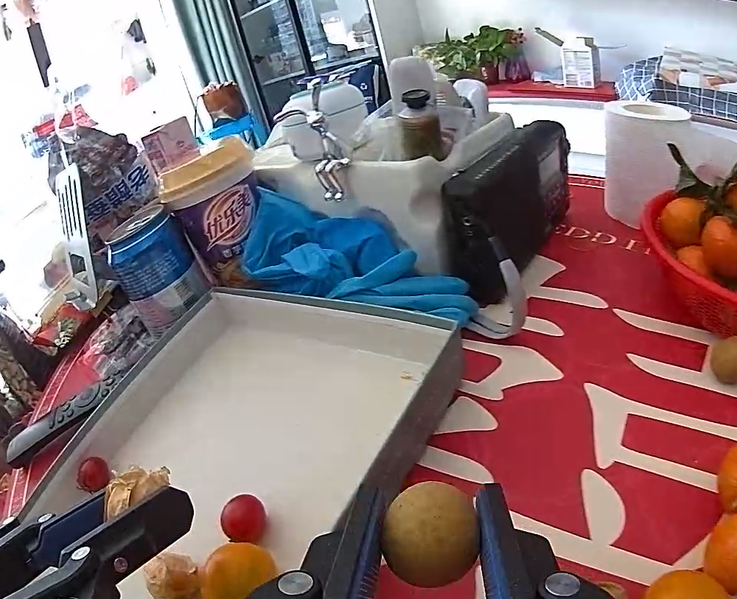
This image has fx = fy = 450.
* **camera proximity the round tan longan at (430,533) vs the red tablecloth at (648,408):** round tan longan
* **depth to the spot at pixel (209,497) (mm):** 222
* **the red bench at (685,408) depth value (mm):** 187
